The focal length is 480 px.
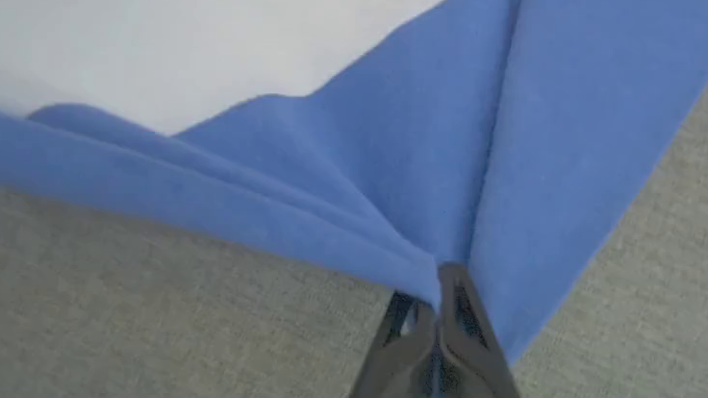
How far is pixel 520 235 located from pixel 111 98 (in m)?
0.140

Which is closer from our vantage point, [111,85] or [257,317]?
[257,317]

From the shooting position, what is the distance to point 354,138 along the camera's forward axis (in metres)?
0.153

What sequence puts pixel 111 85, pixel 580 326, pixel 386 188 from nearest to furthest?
pixel 580 326, pixel 386 188, pixel 111 85

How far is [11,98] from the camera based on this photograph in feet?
0.566

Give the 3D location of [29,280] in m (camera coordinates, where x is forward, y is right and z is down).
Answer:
(0.154, -0.098, 0.025)

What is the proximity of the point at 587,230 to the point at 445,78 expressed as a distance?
6.5cm

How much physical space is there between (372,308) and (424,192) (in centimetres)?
3.8

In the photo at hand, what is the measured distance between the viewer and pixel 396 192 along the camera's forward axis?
0.474ft

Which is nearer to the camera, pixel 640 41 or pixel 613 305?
pixel 613 305

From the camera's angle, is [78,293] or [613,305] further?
[78,293]

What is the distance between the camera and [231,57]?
0.167 metres

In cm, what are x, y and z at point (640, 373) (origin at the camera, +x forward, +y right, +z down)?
(11.9, 7.9, 4.9)

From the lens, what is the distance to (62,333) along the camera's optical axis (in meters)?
0.148

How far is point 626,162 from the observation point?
13.8cm

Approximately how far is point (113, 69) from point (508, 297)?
14.8cm

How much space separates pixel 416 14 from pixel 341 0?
2.6 centimetres

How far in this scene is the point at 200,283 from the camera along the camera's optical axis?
146 mm

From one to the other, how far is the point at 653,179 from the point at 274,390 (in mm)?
129

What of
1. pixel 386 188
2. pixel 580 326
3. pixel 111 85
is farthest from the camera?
pixel 111 85

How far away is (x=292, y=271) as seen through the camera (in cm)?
14.3

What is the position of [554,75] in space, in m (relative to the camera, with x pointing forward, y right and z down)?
(0.148, 0.065, -0.040)

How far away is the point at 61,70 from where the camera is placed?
0.173m
